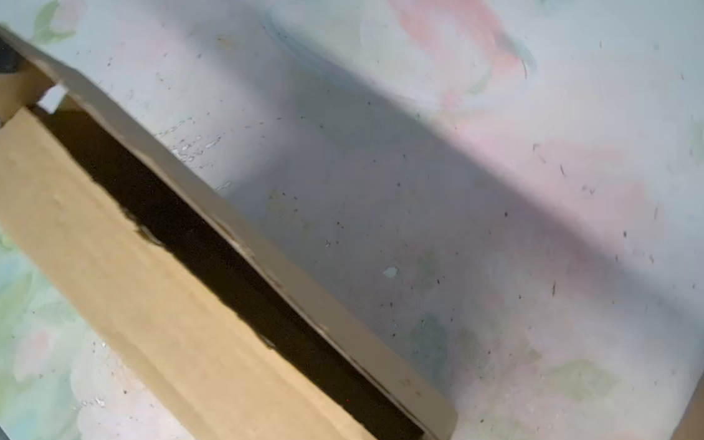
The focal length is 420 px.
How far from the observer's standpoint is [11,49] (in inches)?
9.73

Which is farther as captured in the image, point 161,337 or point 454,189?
point 454,189

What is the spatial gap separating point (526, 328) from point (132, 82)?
44.8 centimetres

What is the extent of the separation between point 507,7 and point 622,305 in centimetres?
28.0

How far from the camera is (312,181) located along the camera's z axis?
0.398 metres

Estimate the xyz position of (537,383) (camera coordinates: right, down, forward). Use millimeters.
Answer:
(142, 117, 293)

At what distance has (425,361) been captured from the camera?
319 mm

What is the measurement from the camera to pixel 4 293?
44.0cm

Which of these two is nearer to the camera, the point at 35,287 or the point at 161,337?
the point at 161,337

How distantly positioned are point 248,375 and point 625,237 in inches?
11.76

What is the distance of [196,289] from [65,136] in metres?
0.127

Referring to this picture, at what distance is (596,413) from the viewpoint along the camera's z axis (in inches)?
10.85

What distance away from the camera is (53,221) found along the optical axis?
235 mm

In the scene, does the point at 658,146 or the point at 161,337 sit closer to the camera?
the point at 161,337

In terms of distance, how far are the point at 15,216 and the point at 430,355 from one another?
0.863ft

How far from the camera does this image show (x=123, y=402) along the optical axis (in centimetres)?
37.3

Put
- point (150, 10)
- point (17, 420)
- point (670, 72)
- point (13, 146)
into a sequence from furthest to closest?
point (150, 10)
point (17, 420)
point (670, 72)
point (13, 146)

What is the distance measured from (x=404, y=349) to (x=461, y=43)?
0.273 meters

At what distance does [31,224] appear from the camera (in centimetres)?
23.9

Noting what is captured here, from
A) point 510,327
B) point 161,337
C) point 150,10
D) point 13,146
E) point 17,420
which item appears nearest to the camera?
point 161,337

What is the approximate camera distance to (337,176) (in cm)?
39.4

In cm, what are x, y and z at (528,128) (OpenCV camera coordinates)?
(15.8, -7.4, 36.3)

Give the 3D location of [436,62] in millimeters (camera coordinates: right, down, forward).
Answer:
(83, -136, 409)
